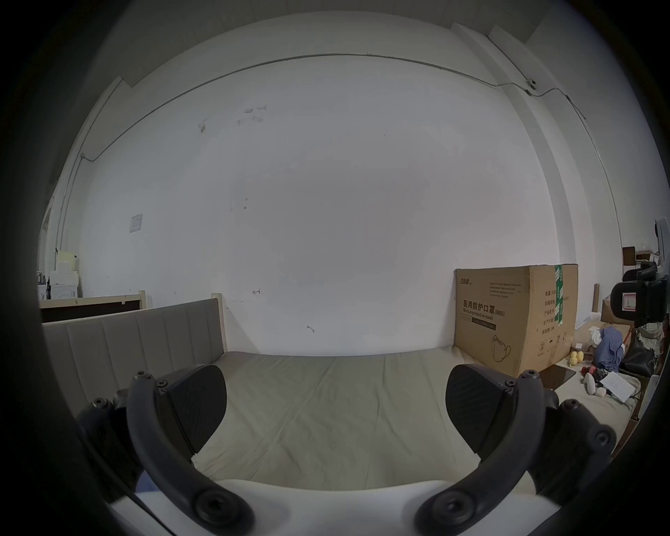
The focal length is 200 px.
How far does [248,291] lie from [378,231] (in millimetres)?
873

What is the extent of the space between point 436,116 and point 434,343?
173.3 cm

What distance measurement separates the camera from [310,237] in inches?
45.25

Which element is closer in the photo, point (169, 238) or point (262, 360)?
point (262, 360)

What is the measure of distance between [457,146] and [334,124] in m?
0.95

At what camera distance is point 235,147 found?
1.19m

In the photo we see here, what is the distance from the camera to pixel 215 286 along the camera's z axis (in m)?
1.15

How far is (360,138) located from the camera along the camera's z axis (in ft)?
3.82

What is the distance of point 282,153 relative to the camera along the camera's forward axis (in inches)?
46.19

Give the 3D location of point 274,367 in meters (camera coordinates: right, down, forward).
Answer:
(-0.321, 0.518, 0.922)

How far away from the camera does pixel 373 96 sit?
1.17 metres

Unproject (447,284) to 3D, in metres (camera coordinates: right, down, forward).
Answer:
(0.709, 0.103, 1.122)

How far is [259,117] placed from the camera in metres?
1.19

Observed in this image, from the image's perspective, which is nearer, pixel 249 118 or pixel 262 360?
pixel 262 360

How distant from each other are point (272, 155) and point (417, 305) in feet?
4.50

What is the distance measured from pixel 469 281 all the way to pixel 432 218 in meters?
0.45

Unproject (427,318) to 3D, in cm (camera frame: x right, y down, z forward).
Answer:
(57.4, 30.9, 111.8)

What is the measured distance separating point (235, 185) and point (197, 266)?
2.042 feet

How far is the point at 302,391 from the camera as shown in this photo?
70.7 cm

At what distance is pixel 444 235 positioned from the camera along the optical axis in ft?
3.71
